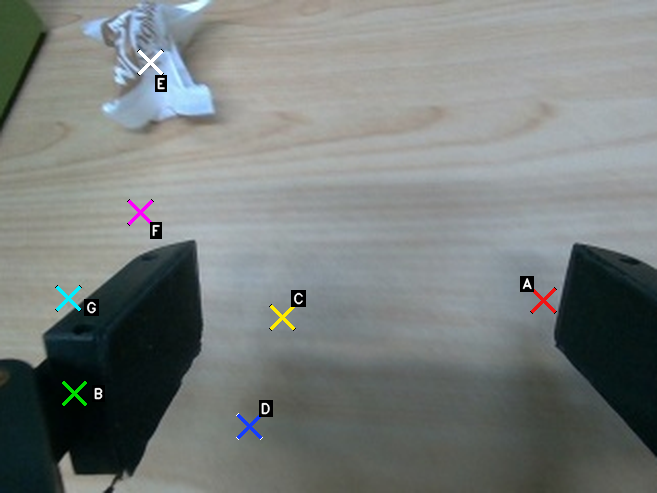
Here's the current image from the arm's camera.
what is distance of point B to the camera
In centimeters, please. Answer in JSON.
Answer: {"estimate_cm": 6.4}
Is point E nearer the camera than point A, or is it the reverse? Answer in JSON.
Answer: {"estimate": "point A"}
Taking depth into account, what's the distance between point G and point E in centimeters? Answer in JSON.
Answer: {"estimate_cm": 7.8}
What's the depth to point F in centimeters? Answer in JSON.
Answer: {"estimate_cm": 14.4}
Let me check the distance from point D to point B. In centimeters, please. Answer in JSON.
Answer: {"estimate_cm": 5.5}
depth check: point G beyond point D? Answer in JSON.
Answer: {"estimate": true}
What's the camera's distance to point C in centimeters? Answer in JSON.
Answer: {"estimate_cm": 12.2}
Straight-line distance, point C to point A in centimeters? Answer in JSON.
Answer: {"estimate_cm": 6.8}
